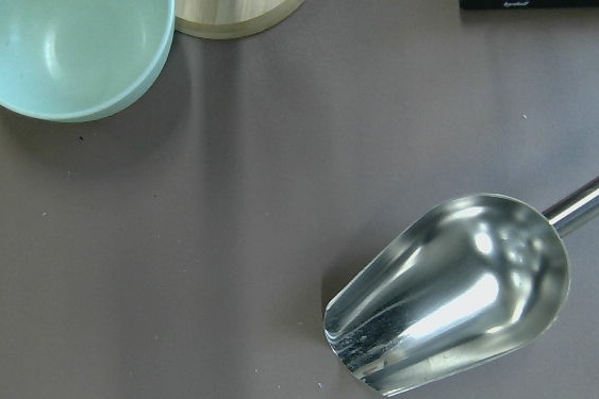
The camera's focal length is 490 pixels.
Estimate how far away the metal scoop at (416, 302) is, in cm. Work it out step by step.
True size ≈ 14.8 cm
Endpoints: (328, 340), (562, 241)
Apparent size = √((562 - 328)² + (340 - 241)²) = 254 px
Distance from the camera = focal length · true size / apparent size = 490 · 14.8 / 254 = 28.6 cm
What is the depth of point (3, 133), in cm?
34.0
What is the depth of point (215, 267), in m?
0.33
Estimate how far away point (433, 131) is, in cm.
32.6
